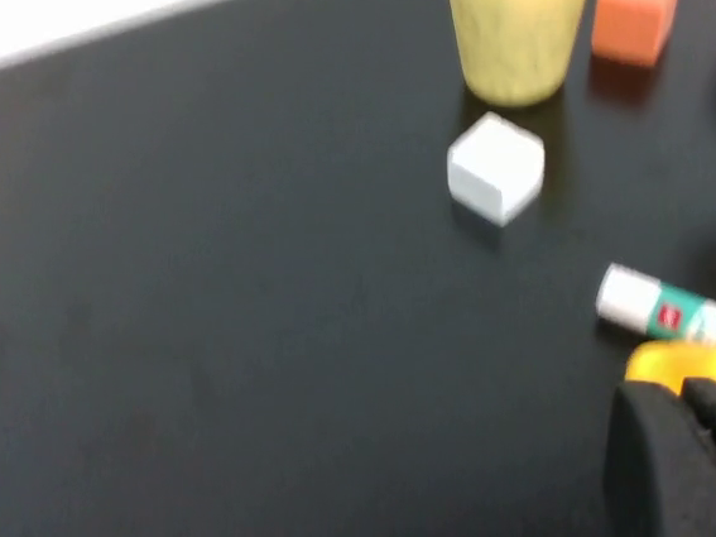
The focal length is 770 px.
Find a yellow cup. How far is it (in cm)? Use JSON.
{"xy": [517, 19], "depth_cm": 40.8}
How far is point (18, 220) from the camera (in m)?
0.442
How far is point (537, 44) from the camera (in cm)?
42.6
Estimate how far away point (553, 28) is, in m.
0.418
